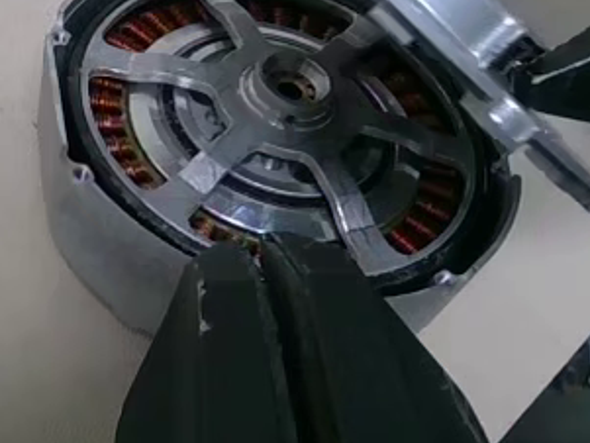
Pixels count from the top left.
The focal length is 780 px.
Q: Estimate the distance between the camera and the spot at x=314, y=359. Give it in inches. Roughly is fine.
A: 3 inches
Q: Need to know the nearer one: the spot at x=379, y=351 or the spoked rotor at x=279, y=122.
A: the spot at x=379, y=351
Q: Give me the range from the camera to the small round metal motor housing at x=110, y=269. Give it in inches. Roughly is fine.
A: 5 inches
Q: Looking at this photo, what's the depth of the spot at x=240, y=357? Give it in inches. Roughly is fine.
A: 3 inches
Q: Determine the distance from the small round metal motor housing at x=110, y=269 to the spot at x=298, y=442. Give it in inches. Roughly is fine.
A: 3 inches
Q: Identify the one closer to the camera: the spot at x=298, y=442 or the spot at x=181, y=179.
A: the spot at x=298, y=442
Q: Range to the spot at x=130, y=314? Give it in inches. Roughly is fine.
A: 5 inches
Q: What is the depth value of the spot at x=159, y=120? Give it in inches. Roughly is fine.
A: 5 inches
